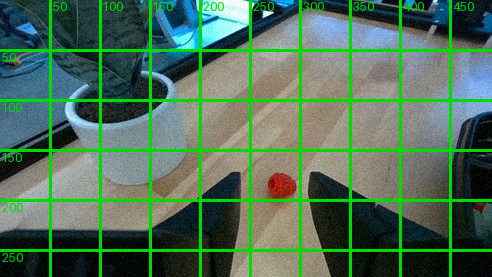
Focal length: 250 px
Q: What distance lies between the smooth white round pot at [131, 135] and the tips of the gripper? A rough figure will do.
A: 14 centimetres in a straight line.
